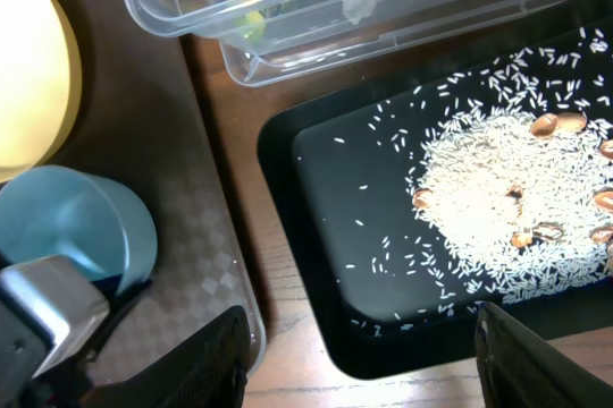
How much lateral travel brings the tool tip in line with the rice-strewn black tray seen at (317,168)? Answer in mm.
Left: 29 millimetres
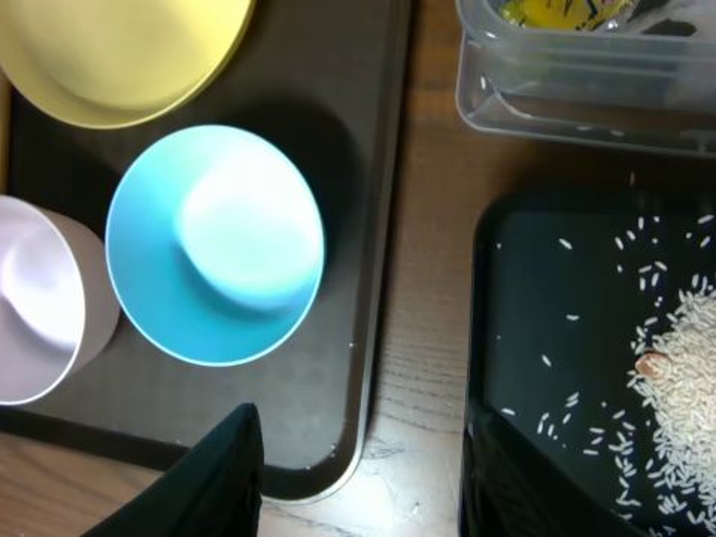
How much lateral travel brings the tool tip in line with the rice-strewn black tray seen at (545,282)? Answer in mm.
Right: 98 millimetres
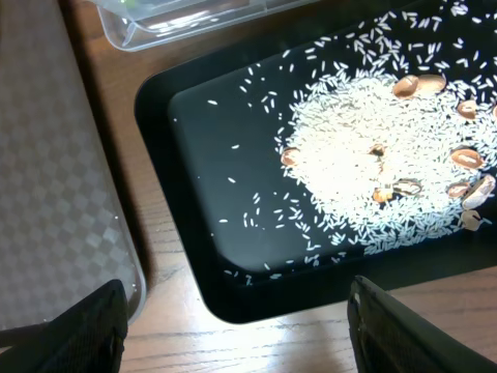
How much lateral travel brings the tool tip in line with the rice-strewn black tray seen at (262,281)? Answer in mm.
Right: 25 millimetres
